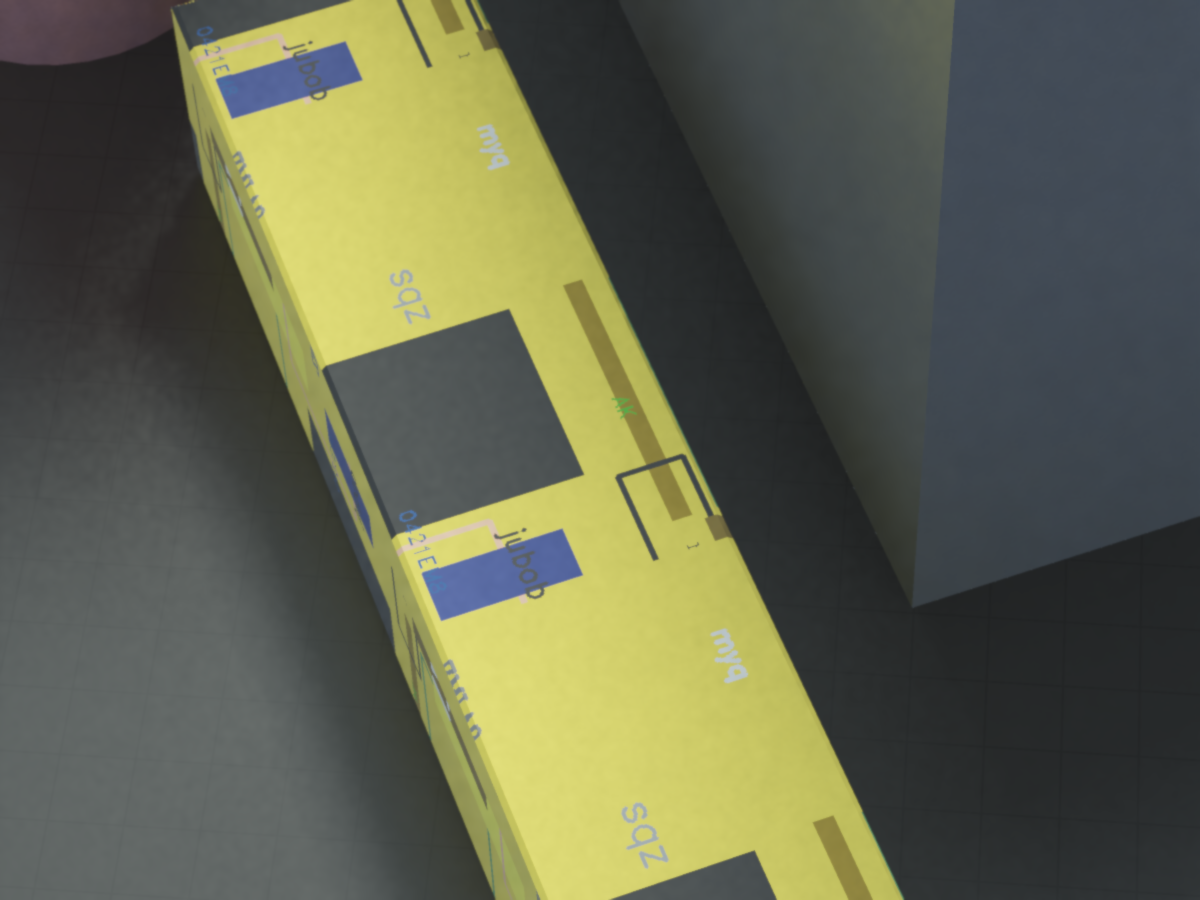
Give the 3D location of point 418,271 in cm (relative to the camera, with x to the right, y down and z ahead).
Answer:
(-2.6, -2.6, 57.9)

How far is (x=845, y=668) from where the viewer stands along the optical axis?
0.586m

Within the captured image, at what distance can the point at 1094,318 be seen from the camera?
21.56 inches

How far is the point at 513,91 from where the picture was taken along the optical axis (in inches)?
23.56

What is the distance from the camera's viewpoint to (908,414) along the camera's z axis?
56.1 centimetres

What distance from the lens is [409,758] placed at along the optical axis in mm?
579

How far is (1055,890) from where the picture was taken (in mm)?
564

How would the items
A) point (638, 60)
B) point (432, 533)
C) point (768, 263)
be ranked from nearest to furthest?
point (432, 533)
point (768, 263)
point (638, 60)

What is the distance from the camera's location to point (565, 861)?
52.3cm

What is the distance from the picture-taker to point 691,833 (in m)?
0.525

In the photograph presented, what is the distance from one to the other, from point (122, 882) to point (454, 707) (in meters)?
0.059

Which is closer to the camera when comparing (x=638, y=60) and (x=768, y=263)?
(x=768, y=263)

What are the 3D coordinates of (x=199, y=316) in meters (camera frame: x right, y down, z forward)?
(-0.062, -0.021, 0.626)

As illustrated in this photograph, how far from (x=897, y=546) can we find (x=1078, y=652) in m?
0.030

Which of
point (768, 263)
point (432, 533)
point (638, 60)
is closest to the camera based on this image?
point (432, 533)

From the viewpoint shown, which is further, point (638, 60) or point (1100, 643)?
point (638, 60)

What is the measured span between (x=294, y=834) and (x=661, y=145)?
0.136 m

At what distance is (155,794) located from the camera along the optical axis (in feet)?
1.891

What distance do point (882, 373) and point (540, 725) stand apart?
0.075 m

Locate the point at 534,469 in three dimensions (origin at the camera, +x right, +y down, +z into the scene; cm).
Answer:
(-0.9, 0.3, 55.9)

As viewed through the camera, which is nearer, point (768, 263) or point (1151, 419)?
point (1151, 419)

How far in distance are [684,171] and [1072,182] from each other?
0.129 meters

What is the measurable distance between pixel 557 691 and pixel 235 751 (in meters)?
0.064
